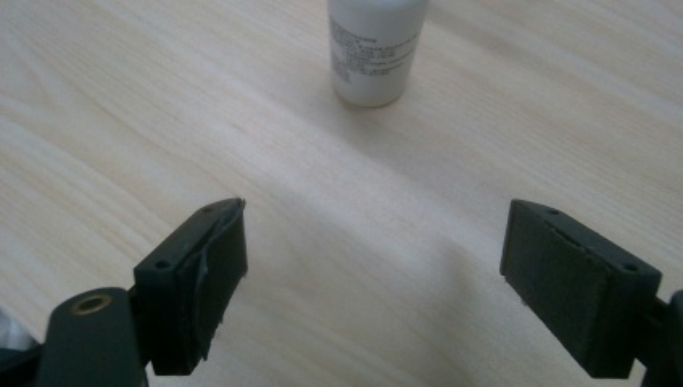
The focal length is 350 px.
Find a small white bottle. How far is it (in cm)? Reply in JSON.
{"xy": [376, 26], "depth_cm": 9.7}
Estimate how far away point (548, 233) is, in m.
0.076
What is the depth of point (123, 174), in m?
0.129
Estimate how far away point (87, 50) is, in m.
0.146
